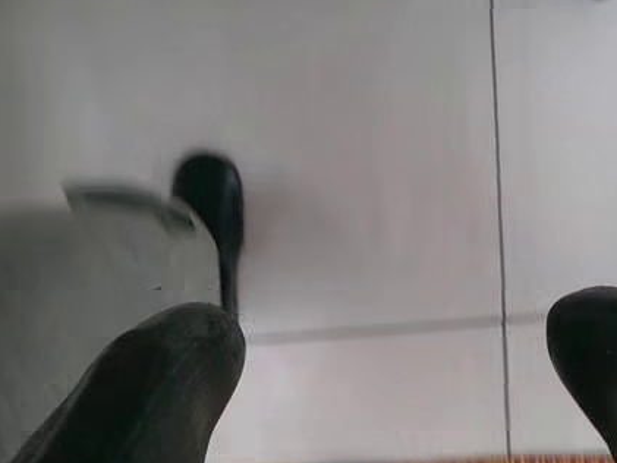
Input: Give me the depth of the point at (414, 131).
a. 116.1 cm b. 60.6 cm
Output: b
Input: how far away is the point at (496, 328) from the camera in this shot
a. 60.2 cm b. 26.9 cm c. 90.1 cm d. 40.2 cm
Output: a
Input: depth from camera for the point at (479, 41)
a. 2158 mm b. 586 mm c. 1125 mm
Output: b
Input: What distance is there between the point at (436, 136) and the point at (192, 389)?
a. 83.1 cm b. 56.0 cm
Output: b
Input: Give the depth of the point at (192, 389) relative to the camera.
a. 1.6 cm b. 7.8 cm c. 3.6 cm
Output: b
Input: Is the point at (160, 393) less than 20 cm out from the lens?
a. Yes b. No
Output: a
